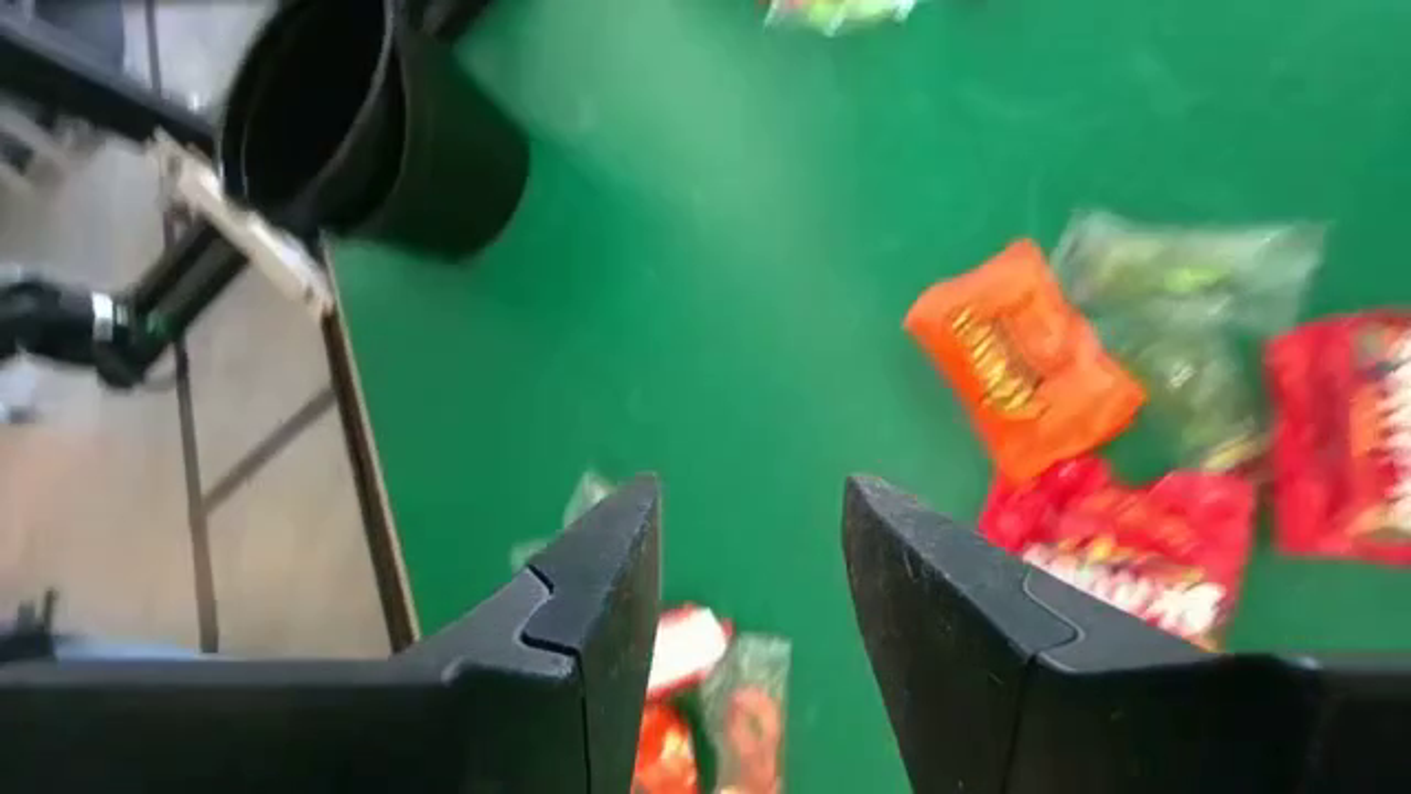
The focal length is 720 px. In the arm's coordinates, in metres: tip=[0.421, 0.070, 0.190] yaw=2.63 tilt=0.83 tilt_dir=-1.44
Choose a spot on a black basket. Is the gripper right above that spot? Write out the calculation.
Black basket: pixel (362, 122)
Spot straight below the gripper: (1010, 558)
Offset right in the picture: about -0.241 m
Offset up in the picture: about 0.202 m
Picture right, in the arm's axes = (cos(yaw), sin(yaw)) = (cos(2.63), sin(2.63)) = (-0.872, 0.490)
Picture up, in the arm's axes = (-sin(yaw), cos(yaw)) = (-0.490, -0.872)
Move = offset right * picture right + offset up * picture up = -0.241 * (-0.872, 0.490) + 0.202 * (-0.490, -0.872) = (0.111, -0.294) m
New position = tip + move = (0.421, 0.070) + (0.111, -0.294) = (0.532, -0.224) m
Length of the move = sqrt(0.111^2 + (-0.294)^2) = 0.314 m
Lined up (within 0.02 m)? 0.314 >= 0.02, so no
